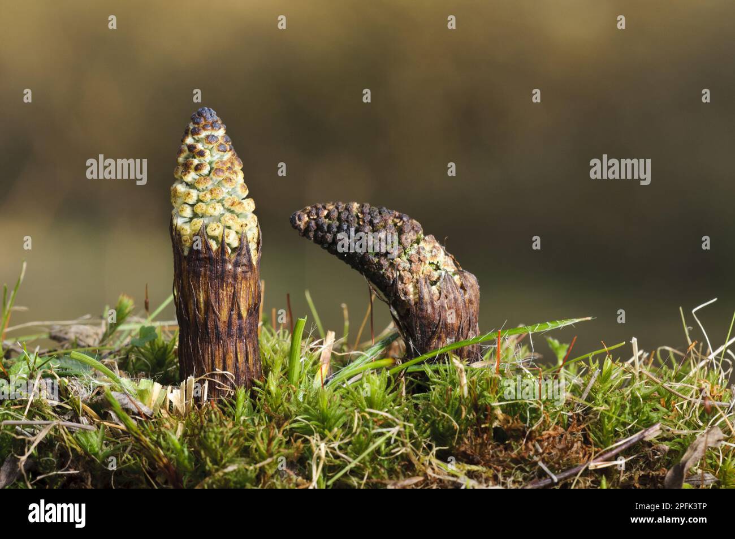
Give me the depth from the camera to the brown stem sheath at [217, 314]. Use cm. 22.1
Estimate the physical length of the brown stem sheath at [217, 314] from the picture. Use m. 0.037
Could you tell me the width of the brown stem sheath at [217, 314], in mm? 18
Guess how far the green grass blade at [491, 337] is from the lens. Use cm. 22.9
